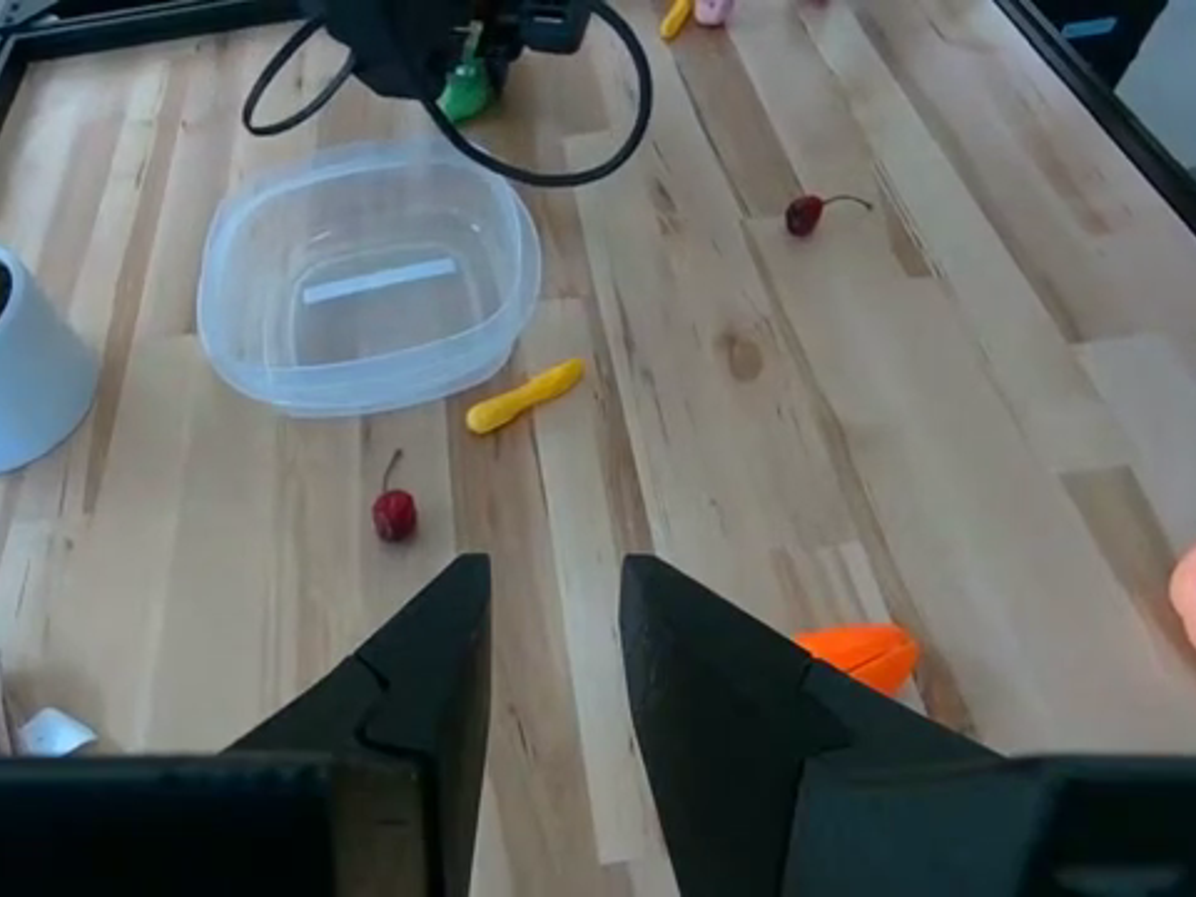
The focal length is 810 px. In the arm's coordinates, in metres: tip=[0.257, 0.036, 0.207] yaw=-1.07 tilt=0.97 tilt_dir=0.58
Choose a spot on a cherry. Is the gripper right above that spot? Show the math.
Cherry: at (397, 514)
Going straight down, the gripper lands at: (601, 866)
Offset right in the image ≈ -0.082 m
Offset up in the image ≈ 0.143 m
Image right, in the arm's axes = (cos(yaw), sin(yaw)) = (cos(-1.07), sin(-1.07)) = (0.480, -0.877)
Image up, in the arm's axes = (-sin(yaw), cos(yaw)) = (0.877, 0.480)
Move = offset right × image right + offset up × image up = -0.082 × (0.480, -0.877) + 0.143 × (0.877, 0.480) = (0.086, 0.141) m
Target = tip + move = (0.257, 0.036) + (0.086, 0.141) = (0.343, 0.177) m
Distance to move = √(0.086² + 0.141²) = 0.165 m
Lined up (within 0.02 m)? 0.165 ≥ 0.02, so no
